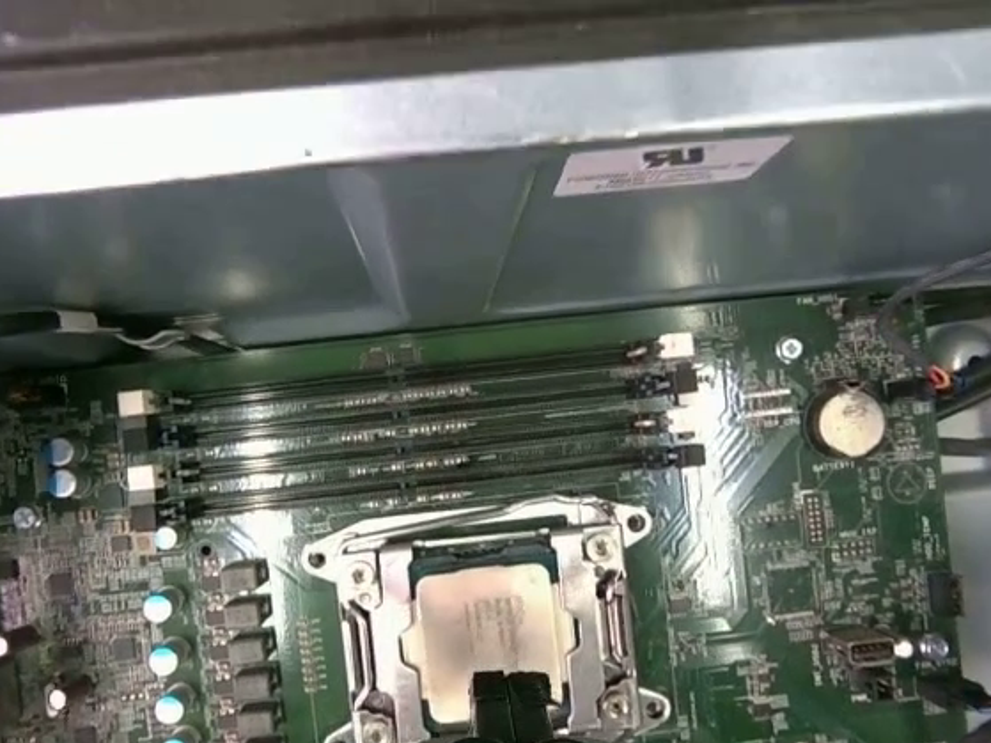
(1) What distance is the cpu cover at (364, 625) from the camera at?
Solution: Depth: 20.1 centimetres.
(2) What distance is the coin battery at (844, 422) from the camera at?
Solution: Depth: 20.5 centimetres.
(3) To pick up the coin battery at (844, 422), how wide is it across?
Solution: Something like 2.3 centimetres.
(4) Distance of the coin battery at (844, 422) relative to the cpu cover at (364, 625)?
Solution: It comes to 15.2 centimetres.
